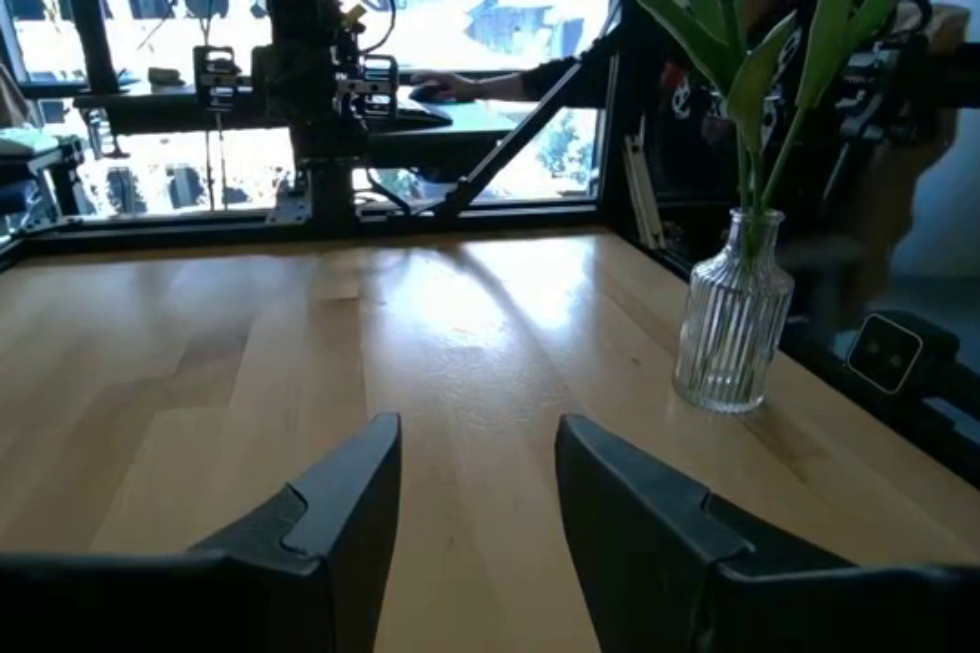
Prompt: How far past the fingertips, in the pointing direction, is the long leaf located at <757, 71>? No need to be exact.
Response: Ignoring sideways offset, the long leaf located at <757, 71> is ahead of the fingertips along the approach axis by 18 cm.

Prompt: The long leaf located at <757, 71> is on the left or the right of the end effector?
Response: The side of the gripper that the long leaf located at <757, 71> is on is the right.

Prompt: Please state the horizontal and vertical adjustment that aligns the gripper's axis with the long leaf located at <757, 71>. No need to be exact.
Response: To center the long leaf located at <757, 71> on the tool axis, the gripper moves 13 cm right and 8 cm up.

